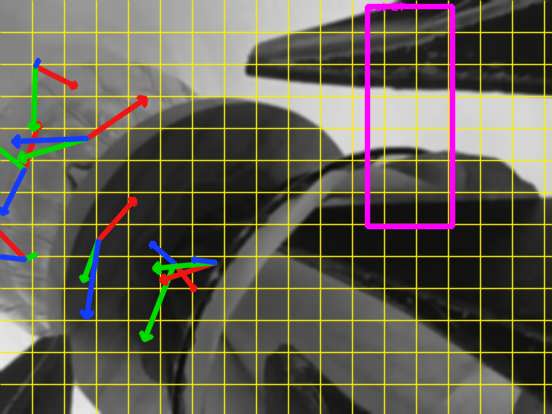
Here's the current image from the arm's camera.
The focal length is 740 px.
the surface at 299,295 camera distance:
18.1 cm
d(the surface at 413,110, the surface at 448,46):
26.6 cm
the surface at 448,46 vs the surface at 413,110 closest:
the surface at 448,46
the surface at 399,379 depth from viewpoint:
17.9 cm
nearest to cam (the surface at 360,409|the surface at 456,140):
the surface at 360,409
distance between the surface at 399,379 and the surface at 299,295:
3.1 cm
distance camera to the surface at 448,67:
12.5 cm
